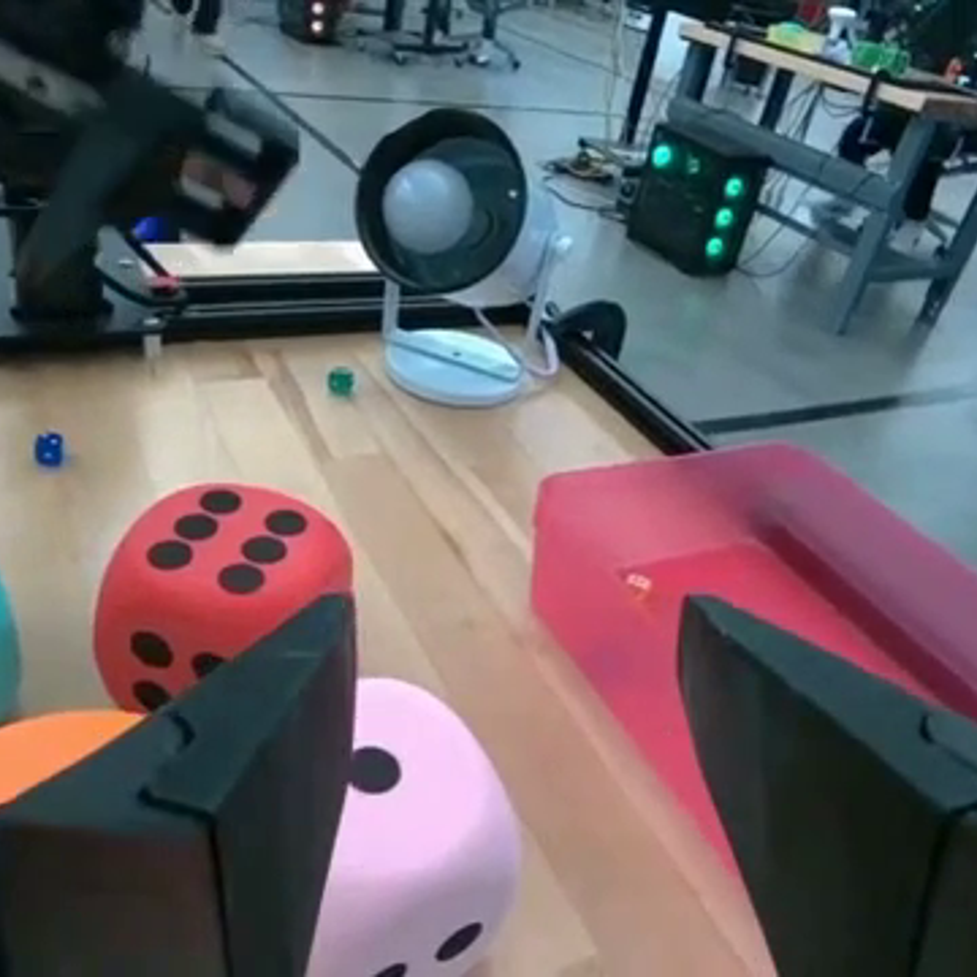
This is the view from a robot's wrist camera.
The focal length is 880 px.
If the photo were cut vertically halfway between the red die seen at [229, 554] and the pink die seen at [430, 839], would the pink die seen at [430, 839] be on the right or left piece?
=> right
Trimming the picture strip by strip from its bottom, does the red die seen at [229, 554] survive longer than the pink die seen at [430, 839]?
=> yes
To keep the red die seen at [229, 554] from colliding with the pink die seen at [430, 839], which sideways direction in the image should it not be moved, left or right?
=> right
